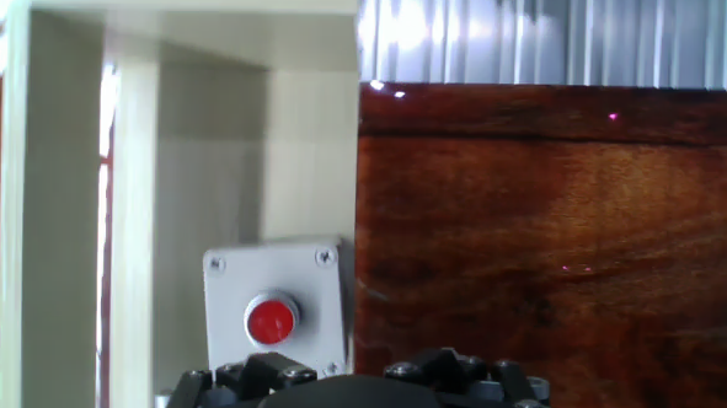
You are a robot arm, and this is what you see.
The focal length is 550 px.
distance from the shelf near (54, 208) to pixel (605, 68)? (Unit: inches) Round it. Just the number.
23
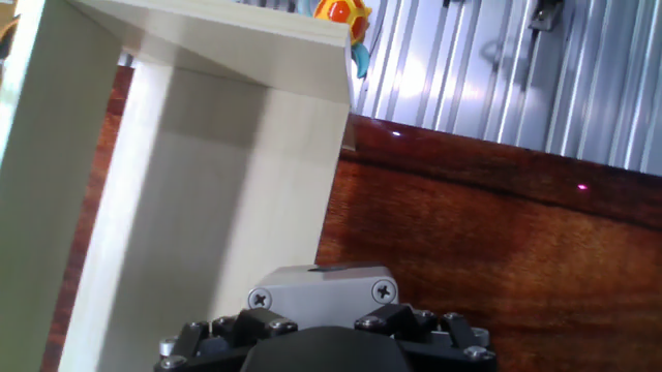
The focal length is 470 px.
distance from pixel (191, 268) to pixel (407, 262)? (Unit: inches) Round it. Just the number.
13
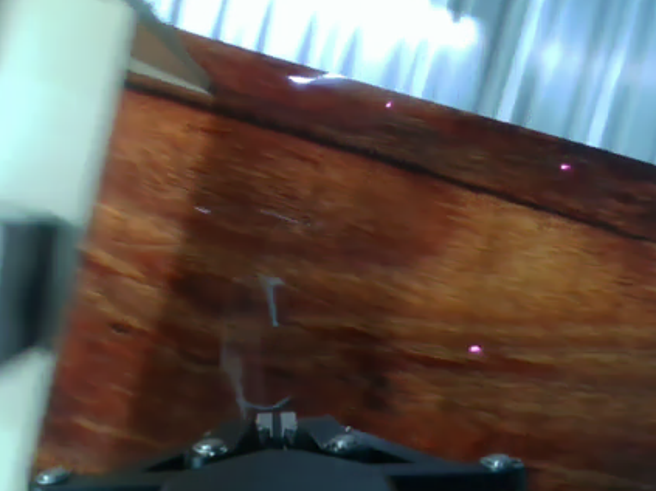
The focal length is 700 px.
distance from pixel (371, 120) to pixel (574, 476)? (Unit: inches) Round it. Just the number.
14
